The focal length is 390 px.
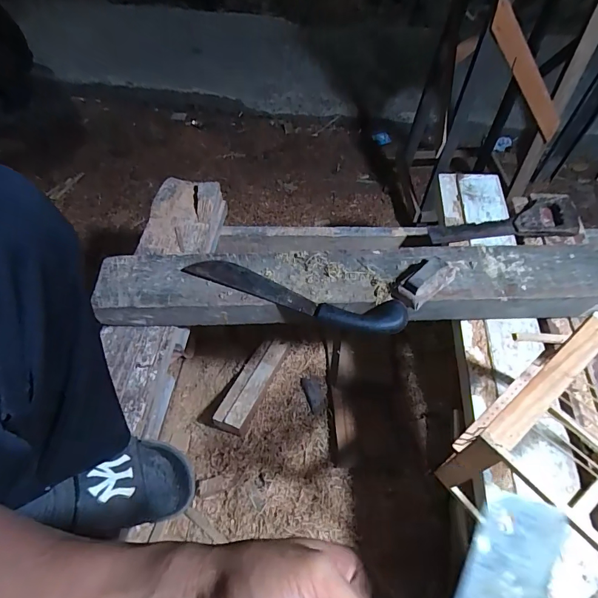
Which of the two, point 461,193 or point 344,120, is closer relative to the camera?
point 461,193

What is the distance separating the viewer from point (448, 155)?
1738 millimetres

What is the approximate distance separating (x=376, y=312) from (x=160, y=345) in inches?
14.64

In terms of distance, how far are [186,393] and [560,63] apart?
5.353 feet

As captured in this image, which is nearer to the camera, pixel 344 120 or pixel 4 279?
pixel 4 279

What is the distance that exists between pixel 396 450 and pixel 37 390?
0.808 m

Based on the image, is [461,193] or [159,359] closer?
[159,359]

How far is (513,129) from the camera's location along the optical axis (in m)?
2.224

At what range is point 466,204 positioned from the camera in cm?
88.4

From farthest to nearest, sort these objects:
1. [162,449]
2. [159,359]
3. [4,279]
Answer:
1. [159,359]
2. [162,449]
3. [4,279]

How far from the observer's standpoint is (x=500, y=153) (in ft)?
7.197

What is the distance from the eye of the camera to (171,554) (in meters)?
0.219

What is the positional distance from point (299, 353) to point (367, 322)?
587 mm

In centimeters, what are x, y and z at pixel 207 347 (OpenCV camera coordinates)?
(-29.3, 15.7, 126.2)

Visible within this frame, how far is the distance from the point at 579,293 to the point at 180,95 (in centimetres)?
199.1

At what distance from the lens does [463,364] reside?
0.684m

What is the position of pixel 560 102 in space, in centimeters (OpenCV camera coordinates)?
(83.7, -63.0, 125.6)

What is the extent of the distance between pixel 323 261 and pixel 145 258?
312 millimetres

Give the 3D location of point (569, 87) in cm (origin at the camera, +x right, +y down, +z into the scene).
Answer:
(82.7, -64.5, 119.9)

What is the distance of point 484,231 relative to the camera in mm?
832

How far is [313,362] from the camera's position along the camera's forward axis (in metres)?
1.142

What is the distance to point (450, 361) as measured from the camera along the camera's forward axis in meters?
1.136

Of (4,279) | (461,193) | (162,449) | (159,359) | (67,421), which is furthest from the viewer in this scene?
(461,193)
